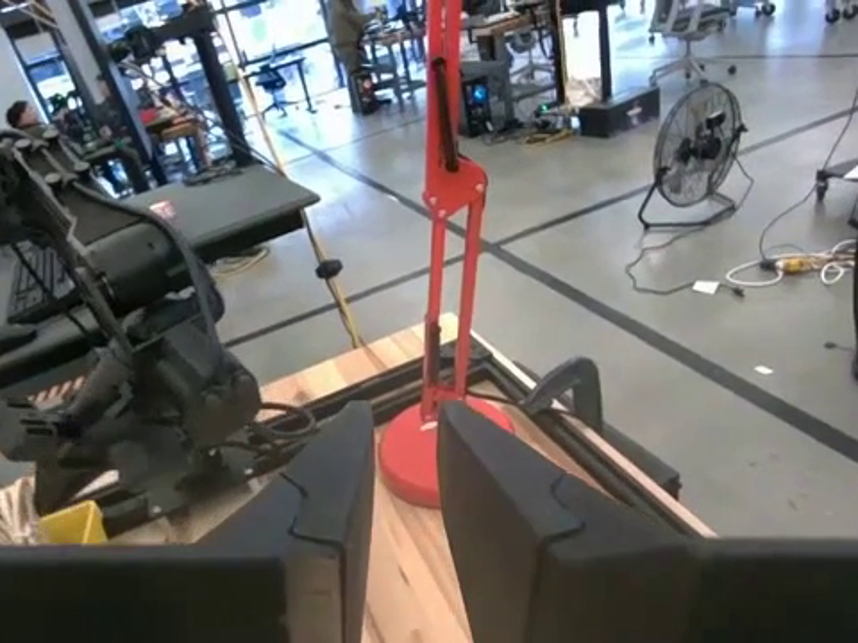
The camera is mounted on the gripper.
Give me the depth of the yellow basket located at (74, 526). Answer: approximately 17.9 inches
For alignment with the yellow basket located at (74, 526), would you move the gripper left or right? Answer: left
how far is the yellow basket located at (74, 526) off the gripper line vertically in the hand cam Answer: down by 9.9 inches
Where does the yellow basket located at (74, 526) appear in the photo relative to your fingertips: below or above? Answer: below
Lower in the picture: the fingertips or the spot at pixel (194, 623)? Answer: the spot at pixel (194, 623)
